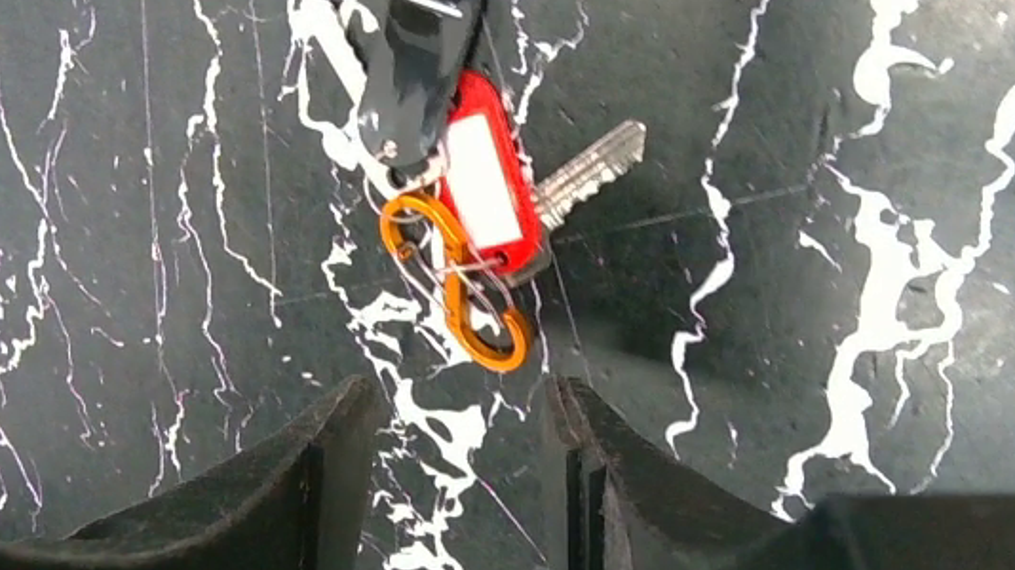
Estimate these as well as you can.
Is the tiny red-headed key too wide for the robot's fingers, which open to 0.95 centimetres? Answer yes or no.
yes
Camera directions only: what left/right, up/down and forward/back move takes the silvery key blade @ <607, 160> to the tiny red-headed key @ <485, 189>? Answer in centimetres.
3 centimetres left, then 1 centimetre down, then 1 centimetre forward
